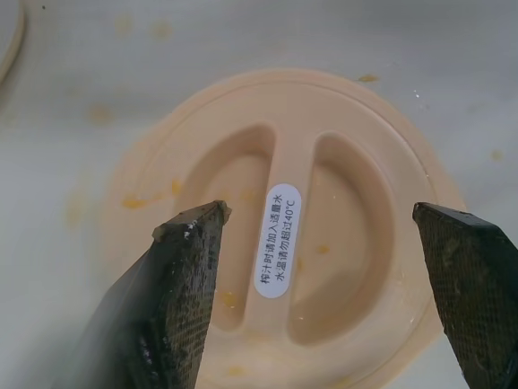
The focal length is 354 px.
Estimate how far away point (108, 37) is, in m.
0.177
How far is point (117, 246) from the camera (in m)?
0.132
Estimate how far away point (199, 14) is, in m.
0.177
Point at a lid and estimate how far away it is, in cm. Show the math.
Location: (274, 238)
Endpoints: (193, 96), (389, 380)
Apparent span = √((389 − 193)² + (380 − 96)²) = 345 px
Real span ≈ 13.1 cm
Distance = focal length × real span ÷ apparent span = 354 × 13.1 ÷ 345 = 13.4 cm
